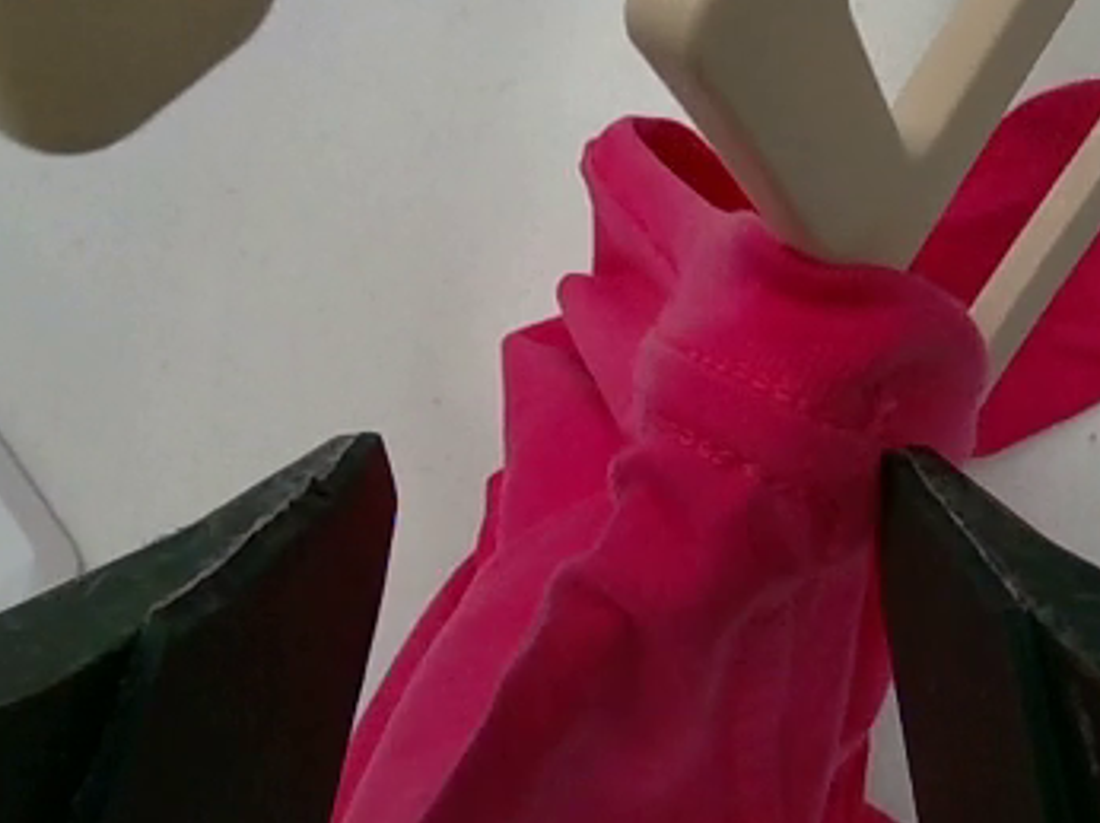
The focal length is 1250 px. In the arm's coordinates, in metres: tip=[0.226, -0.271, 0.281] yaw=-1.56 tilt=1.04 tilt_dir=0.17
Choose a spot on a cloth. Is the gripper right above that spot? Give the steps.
Cloth: pixel (697, 640)
Where the gripper would land: (627, 473)
Error right in the image ≈ 0.009 m
Error up in the image ≈ -0.020 m
Image right, in the arm's axes = (cos(yaw), sin(yaw)) = (cos(-1.56), sin(-1.56)) = (0.011, -1.000)
Image up, in the arm's axes = (-sin(yaw), cos(yaw)) = (1.000, 0.011)
Move = error right × image right + error up × image up = 0.009 × (0.011, -1.000) + (-0.020) × (1.000, 0.011) = (-0.020, -0.009) m
New position = tip + move = (0.226, -0.271) + (-0.020, -0.009) = (0.206, -0.280) m
Length of the move = √((-0.020)² + (-0.009)²) = 0.022 m
Lined up (within 0.02 m)? 0.022 ≥ 0.02, so no
